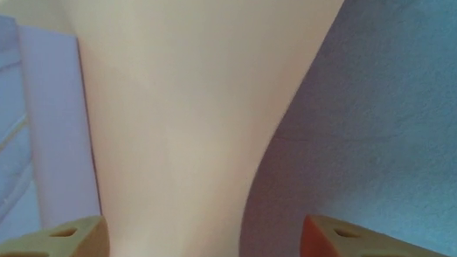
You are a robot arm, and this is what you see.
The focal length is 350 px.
Moving the raised paper at (x=188, y=74) toward the box at (x=4, y=118): is that a move to the left or to the right in this view?

left

Say whether the box at (x=4, y=118) appears up or down from the raised paper at (x=188, y=74) in the image.

down

Would a 0.03 m advance along the gripper axis leave the fingertips short of the level of the box at (x=4, y=118)? (yes/no)

yes

